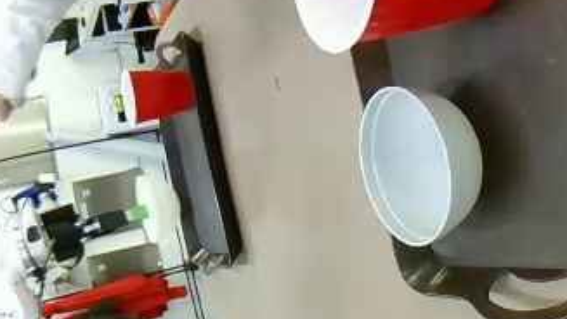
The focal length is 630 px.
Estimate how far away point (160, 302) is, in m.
4.478
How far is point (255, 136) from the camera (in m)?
0.825
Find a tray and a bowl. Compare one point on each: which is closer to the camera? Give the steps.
Tray: pixel (560, 80), depth ≈ 36.3 cm
Bowl: pixel (417, 144), depth ≈ 47.4 cm
Compare the depths: 36.3 < 47.4
Closer to the camera: tray
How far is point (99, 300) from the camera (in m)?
4.094
